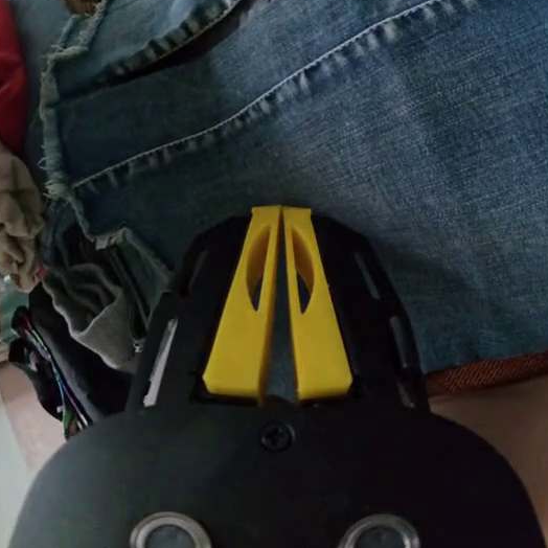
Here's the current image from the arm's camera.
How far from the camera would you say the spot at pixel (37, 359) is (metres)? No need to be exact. Maybe 0.33 m.
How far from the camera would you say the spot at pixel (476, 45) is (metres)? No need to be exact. Maybe 0.11 m.
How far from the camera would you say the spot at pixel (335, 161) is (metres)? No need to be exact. Maybe 0.19 m.
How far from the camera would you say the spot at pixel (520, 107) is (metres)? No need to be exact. Maybe 0.11 m.
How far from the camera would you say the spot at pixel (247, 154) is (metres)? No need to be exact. Maybe 0.23 m.
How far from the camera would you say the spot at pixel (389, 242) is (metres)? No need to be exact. Maybe 0.20 m.
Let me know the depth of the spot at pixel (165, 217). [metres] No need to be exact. It's roughly 0.26 m from the lens.
